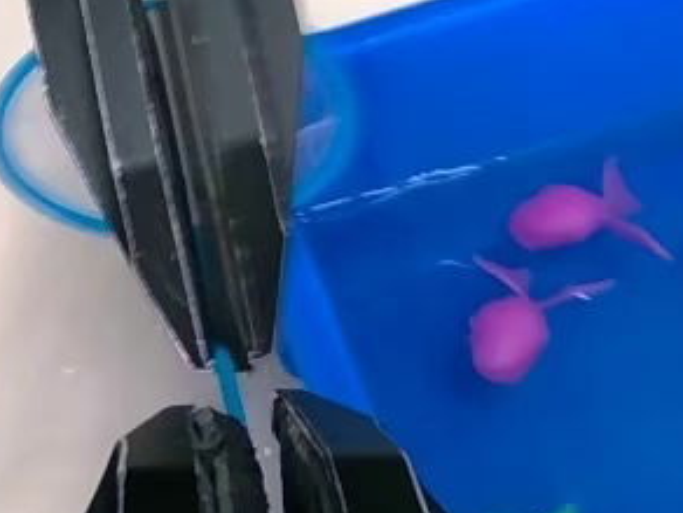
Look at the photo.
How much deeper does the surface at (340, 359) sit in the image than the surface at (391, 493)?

The surface at (340, 359) is farther by 10.6 cm.

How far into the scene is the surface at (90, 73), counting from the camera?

The surface at (90, 73) sits about 12.2 cm away.

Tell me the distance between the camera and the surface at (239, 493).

The surface at (239, 493) sits about 7.4 cm away.

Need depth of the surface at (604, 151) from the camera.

About 28.6 cm.

